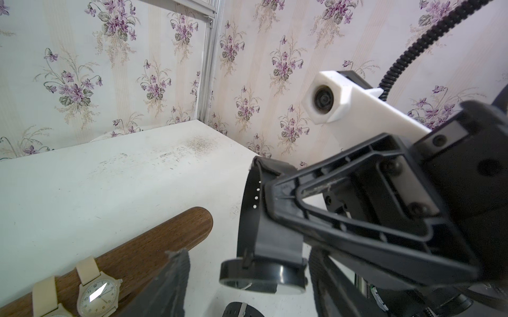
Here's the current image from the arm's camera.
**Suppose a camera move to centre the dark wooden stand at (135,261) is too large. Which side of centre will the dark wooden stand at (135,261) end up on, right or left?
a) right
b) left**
a

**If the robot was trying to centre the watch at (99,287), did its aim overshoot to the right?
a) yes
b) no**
a

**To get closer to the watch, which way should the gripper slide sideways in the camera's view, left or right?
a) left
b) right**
a

